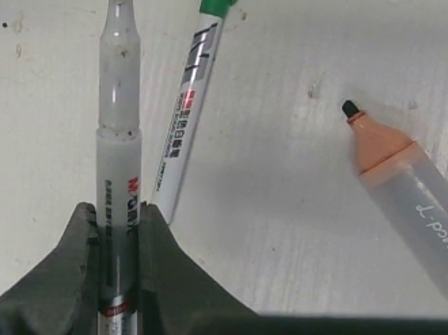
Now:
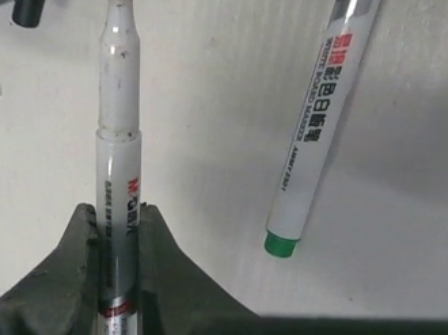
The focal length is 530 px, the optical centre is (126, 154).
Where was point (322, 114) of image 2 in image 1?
[180, 140]
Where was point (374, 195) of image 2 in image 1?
[212, 191]
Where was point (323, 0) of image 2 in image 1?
[177, 71]
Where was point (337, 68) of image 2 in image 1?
[187, 111]
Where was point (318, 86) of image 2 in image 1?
[176, 122]
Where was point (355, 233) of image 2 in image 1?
[202, 217]
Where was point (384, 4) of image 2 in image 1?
[211, 74]
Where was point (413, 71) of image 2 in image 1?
[229, 113]
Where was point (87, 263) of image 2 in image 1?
on the gripper
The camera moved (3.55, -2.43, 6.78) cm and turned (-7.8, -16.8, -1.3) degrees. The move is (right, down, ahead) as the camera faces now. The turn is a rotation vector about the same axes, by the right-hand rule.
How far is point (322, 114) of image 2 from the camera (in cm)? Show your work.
In image 1: (180, 140)
Lens distortion: small
With the camera's turn undone = (180, 140) rotated by (7.8, 16.8, 1.3) degrees = (350, 66)
Shift in y = 66 - 114 = -48 px
Pixels from centre = 66 - 154 = -88 px
Depth = (focal length · move down - pixels from centre · move ahead) / shift = (530 · (-2.43) - (-88) · 6.78) / (-48) = (-1287.9 - (-596.64)) / (-48) = -691.26 / (-48) = 14.4 cm
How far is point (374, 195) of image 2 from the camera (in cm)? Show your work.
In image 1: (212, 191)
Lens distortion: small
With the camera's turn undone = (212, 191) rotated by (7.8, 16.8, 1.3) degrees = (385, 122)
Shift in y = 122 - 195 = -73 px
Pixels from centre = 122 - 154 = -32 px
Depth = (focal length · move down - pixels from centre · move ahead) / shift = (530 · (-2.43) - (-32) · 6.78) / (-73) = (-1287.9 - (-216.96)) / (-73) = -1070.94 / (-73) = 14.7 cm
